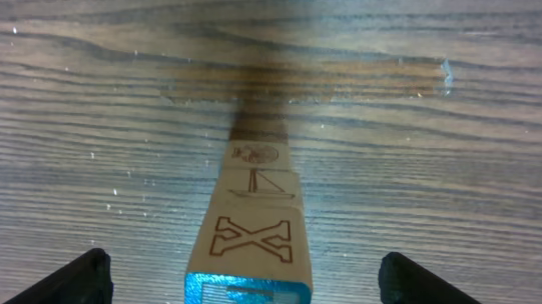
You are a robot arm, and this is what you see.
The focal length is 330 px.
* **camera proximity point [323, 274] vs point [209, 211]:** Point [209, 211]
* **sensor-to-point [118, 54] distance:** 14.2 centimeters
* **camera-to-point [239, 279] distance:** 7.7 centimeters
* **range to point [184, 264]:** 18.7 centimeters
